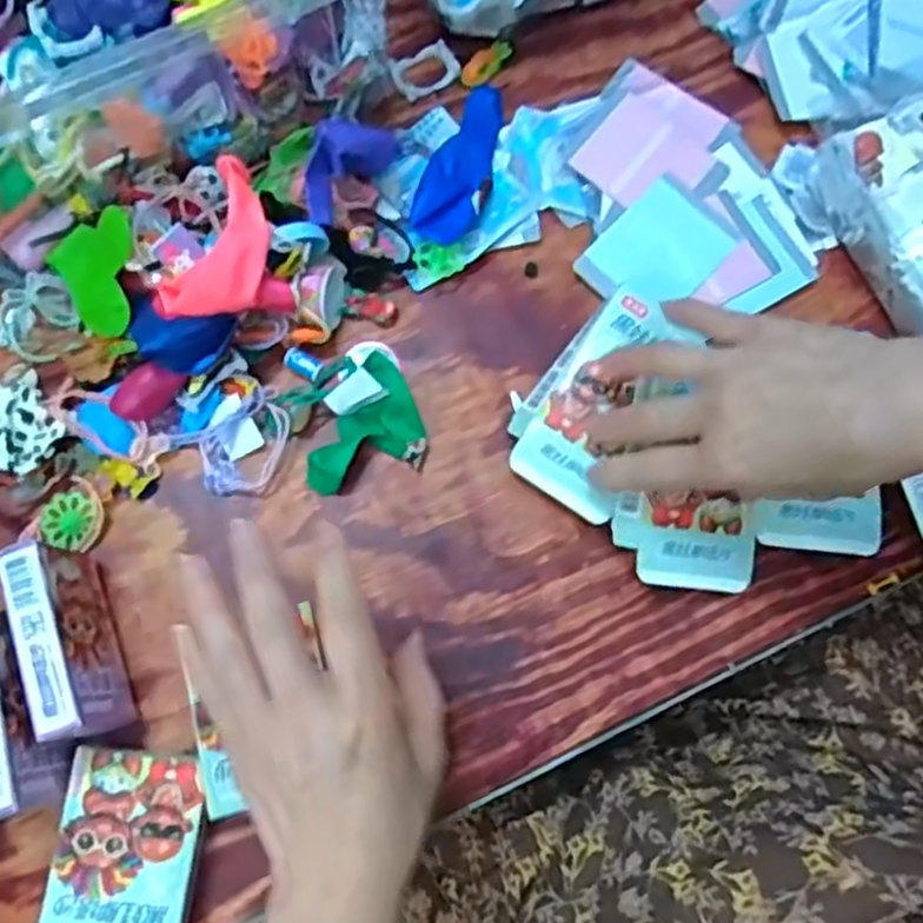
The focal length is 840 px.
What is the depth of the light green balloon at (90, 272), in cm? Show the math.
Edges: (109, 205), (109, 339)
Real size ~ 7.5 cm
Size in pixels = 339 - 205 = 134 px
Distance = focal length * real size / size in pixels = 840 * 7.5 / 134 = 47.0 cm
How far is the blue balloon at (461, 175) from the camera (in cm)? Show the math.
Edges: (491, 86), (433, 242)
Real size ~ 10.4 cm
Size in pixels = sqrt((491 - 433)**2 + (242 - 86)**2) = 166 px
Distance = focal length * real size / size in pixels = 840 * 10.4 / 166 = 52.6 cm
